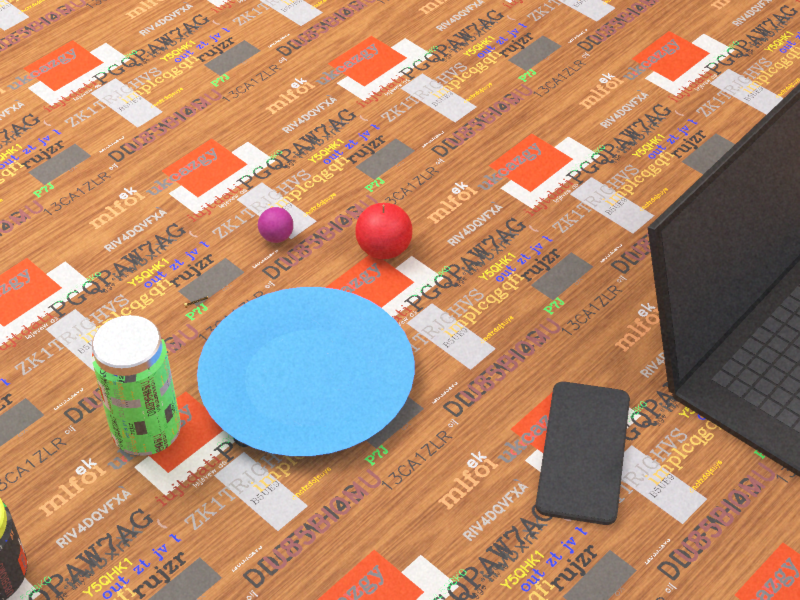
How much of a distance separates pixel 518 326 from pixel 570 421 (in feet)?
0.456

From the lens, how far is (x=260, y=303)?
1.541 metres

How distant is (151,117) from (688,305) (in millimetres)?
711

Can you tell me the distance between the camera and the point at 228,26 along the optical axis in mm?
1883

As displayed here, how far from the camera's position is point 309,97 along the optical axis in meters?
1.789

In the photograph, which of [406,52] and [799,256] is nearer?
[799,256]

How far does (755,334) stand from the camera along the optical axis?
151.5 cm

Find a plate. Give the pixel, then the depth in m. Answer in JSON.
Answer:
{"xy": [305, 371], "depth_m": 1.498}

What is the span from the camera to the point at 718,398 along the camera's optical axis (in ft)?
4.794

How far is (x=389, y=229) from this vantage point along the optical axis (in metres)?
1.566

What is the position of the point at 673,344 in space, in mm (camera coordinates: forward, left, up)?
(1433, -269, -44)

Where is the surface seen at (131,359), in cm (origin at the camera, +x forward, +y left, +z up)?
(133.3, 24.6, -5.4)

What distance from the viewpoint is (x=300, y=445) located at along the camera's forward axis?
1422 millimetres

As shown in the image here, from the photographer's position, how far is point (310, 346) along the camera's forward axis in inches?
59.84

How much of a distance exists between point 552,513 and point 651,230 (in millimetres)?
282

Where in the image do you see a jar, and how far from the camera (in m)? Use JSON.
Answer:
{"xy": [136, 385], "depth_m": 1.346}

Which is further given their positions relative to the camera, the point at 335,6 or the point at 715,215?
the point at 335,6

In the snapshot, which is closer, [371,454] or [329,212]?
[371,454]

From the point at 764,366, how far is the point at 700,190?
0.219 meters
